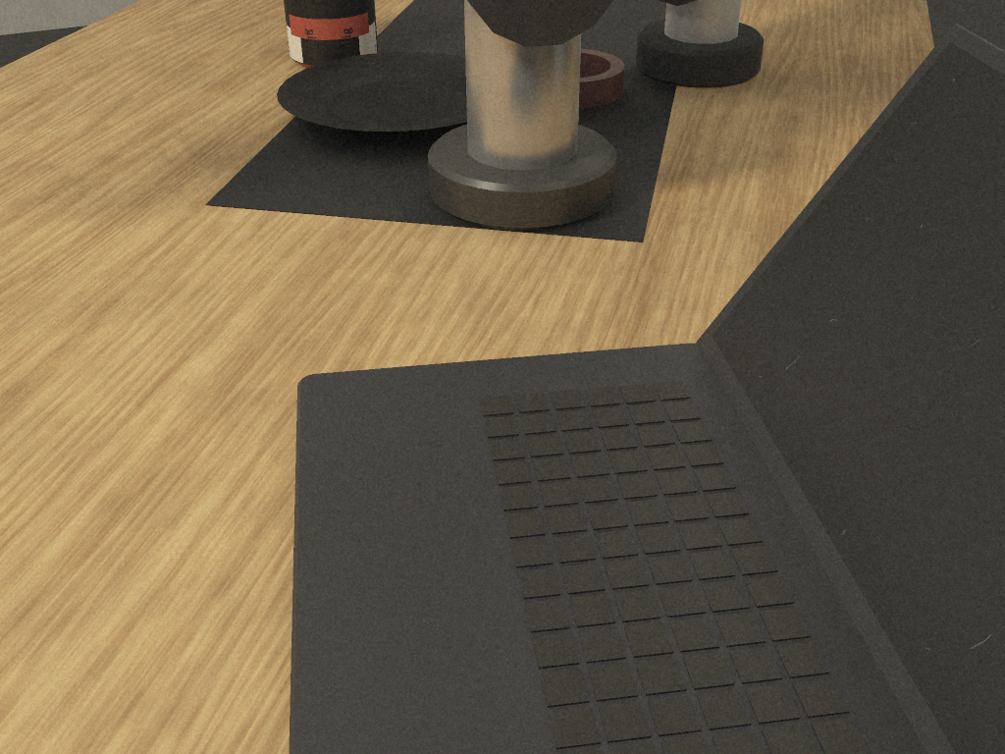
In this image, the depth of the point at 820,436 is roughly 0.508 m.
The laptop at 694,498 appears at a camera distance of 0.511 m.
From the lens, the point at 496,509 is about 0.507 m away.
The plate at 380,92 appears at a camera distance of 1.009 m.
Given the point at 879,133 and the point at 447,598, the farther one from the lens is the point at 879,133.
